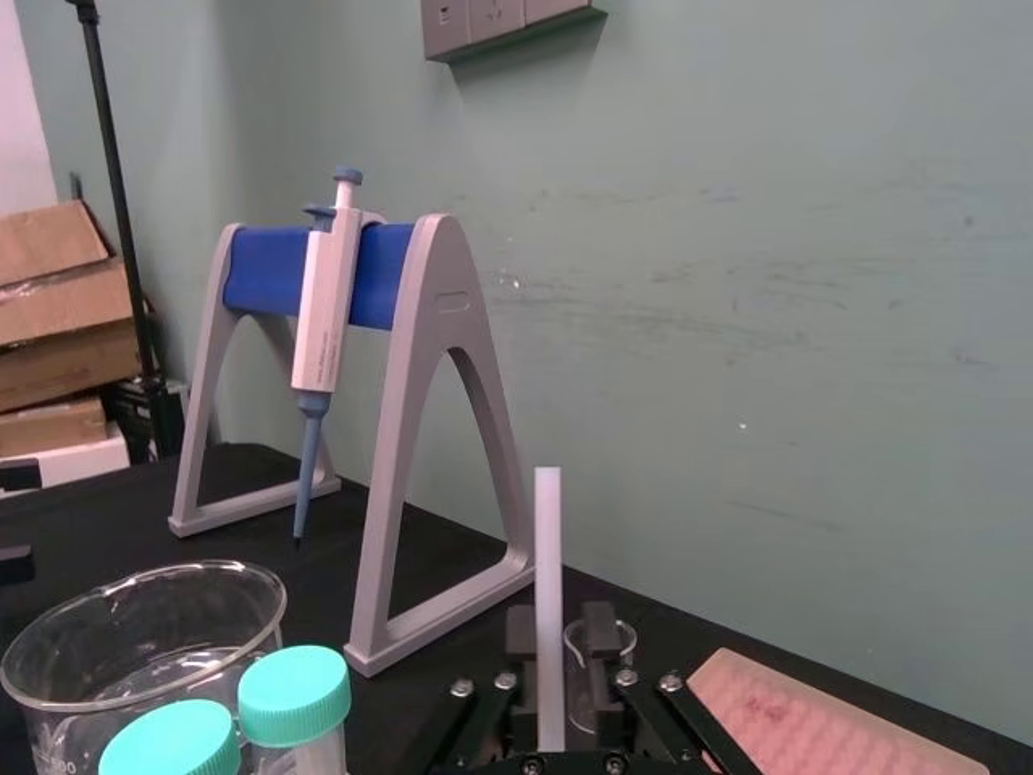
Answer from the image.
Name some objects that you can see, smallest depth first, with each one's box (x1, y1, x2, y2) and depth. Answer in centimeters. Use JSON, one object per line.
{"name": "glass beaker", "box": [0, 560, 286, 775], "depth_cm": 26.6}
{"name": "black plastic part", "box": [0, 546, 36, 586], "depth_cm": 32.1}
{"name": "black plastic part", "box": [0, 459, 42, 492], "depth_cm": 37.1}
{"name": "gray pipette stand", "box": [169, 215, 534, 677], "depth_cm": 38.6}
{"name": "white and blue pipette", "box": [291, 168, 363, 546], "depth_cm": 40.7}
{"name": "cardboard box", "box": [0, 423, 129, 499], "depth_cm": 156.5}
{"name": "cardboard box", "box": [0, 397, 107, 457], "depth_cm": 162.4}
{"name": "cardboard box", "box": [0, 320, 140, 412], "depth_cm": 164.1}

